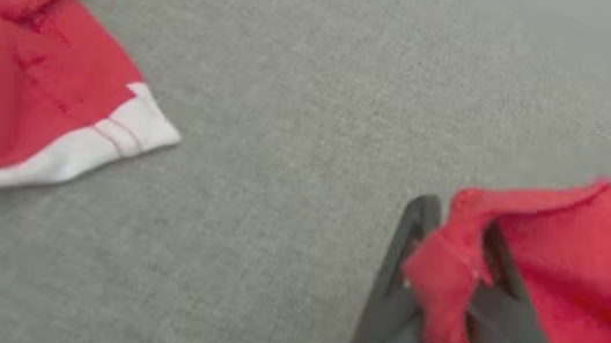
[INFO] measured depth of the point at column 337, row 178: 19.0 cm
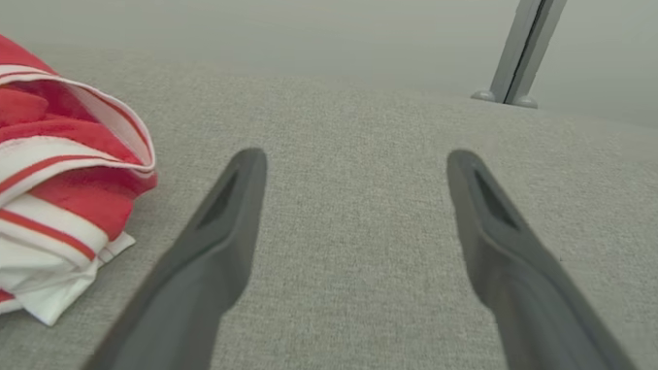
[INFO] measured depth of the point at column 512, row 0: 63.8 cm
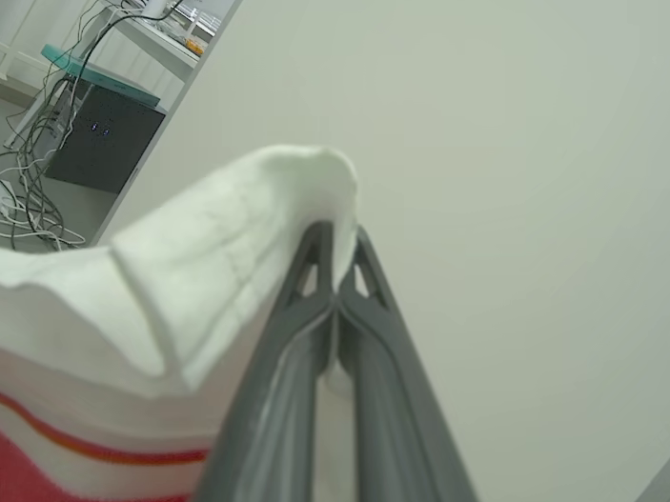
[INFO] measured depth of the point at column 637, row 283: 47.8 cm
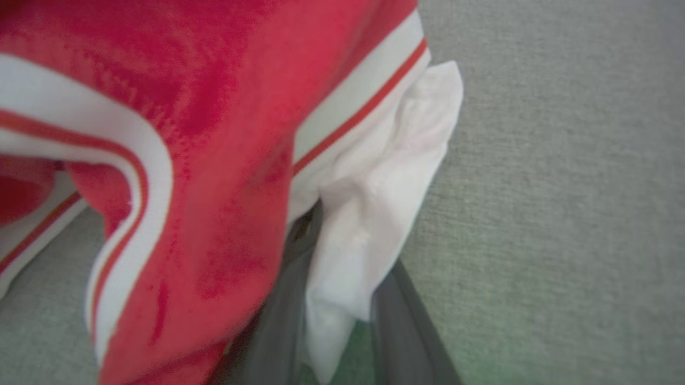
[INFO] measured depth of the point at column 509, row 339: 7.7 cm
